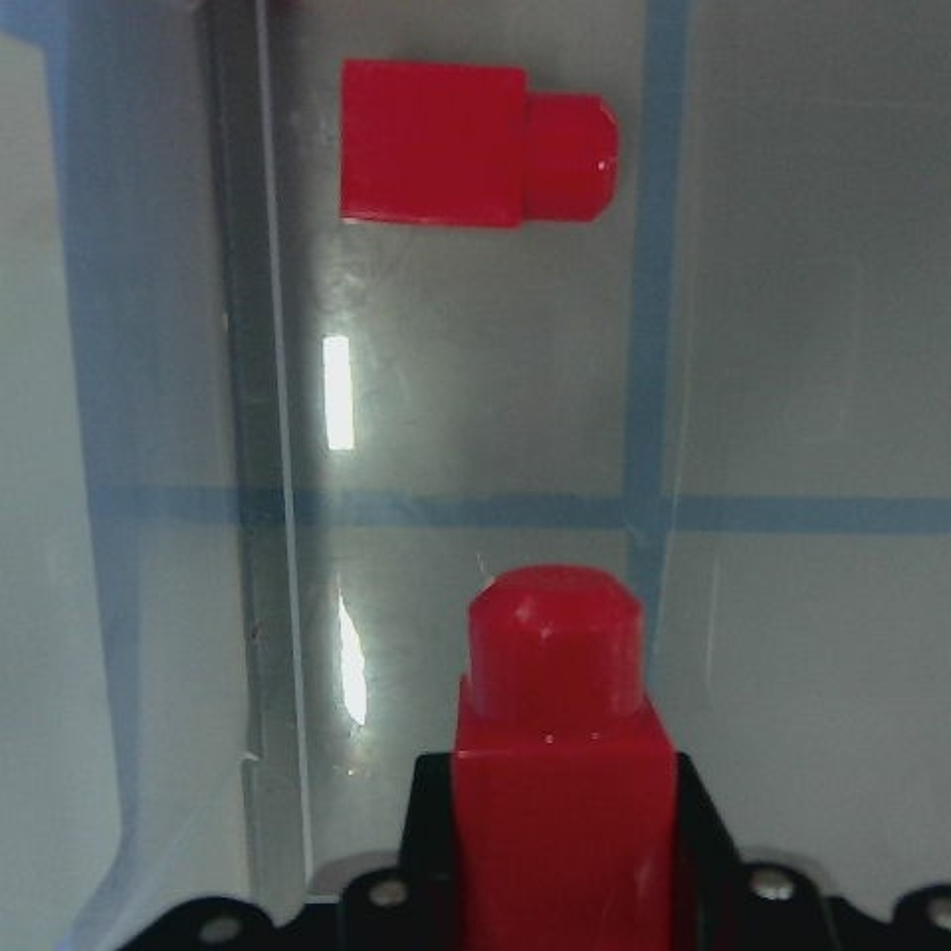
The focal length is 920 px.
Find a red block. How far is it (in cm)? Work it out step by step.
Position in the image: (565, 781)
Edge pixels: (454, 758), (674, 758)
Apparent size = 674 - 454 = 220 px
True size: about 3.1 cm
Distance = focal length * true size / apparent size = 920 * 3.1 / 220 = 13.0 cm
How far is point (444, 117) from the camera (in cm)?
18.3
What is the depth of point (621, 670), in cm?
13.3
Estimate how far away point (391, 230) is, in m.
0.222
